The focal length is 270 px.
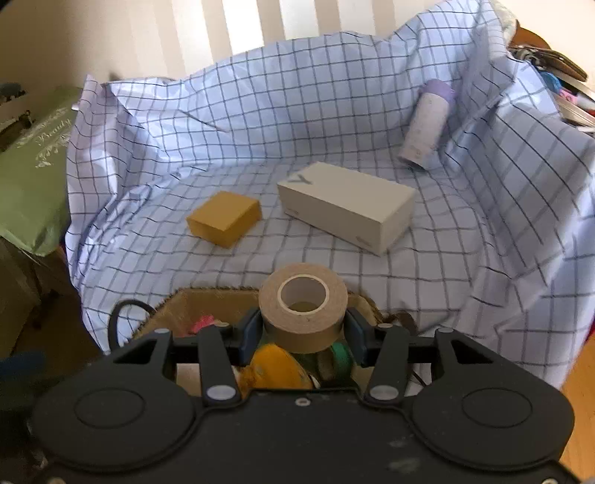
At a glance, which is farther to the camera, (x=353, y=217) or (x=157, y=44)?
(x=157, y=44)

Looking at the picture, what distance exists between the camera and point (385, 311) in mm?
285

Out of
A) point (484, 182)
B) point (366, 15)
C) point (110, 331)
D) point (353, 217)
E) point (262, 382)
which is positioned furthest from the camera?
point (366, 15)

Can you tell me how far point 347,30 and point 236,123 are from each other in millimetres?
336

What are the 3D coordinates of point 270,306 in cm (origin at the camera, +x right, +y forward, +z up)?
(-1.6, 12.6, -2.9)

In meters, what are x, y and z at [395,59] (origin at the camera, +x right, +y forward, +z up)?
(0.185, 0.450, 0.375)

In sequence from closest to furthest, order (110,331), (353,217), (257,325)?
(257,325), (110,331), (353,217)

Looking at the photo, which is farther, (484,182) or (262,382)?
(484,182)

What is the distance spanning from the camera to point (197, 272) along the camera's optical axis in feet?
1.141

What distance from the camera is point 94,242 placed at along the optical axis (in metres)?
0.416

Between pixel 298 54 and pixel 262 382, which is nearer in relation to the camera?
pixel 262 382

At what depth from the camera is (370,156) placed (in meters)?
0.556

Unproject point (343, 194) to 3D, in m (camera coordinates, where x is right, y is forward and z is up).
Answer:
(0.050, 0.350, 0.065)

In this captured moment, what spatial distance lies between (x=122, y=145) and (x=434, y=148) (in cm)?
64.9

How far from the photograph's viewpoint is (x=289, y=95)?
0.527 metres

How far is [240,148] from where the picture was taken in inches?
23.35

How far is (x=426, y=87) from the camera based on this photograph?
1.455 ft

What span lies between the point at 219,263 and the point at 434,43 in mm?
571

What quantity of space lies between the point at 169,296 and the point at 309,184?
23.9 cm

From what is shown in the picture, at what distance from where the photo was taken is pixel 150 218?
1.523 ft

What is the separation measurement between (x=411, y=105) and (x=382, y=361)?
1.829 ft

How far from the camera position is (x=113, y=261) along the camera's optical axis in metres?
0.392

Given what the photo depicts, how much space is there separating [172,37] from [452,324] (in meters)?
0.795
